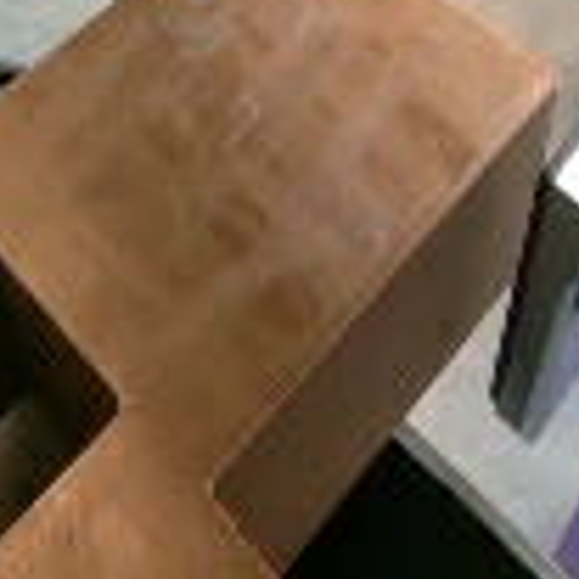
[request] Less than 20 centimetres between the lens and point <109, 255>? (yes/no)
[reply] yes
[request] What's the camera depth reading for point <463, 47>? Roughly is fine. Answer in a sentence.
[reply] The camera sees point <463, 47> at a depth of 13 centimetres.
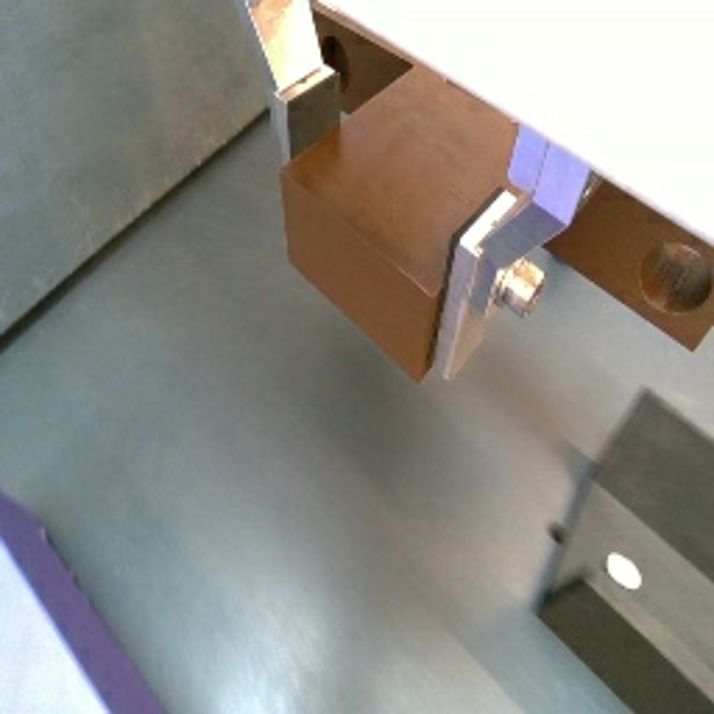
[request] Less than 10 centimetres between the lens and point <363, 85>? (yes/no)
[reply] no
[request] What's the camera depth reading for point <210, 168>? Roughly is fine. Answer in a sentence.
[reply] The camera sees point <210, 168> at a depth of 30 centimetres.
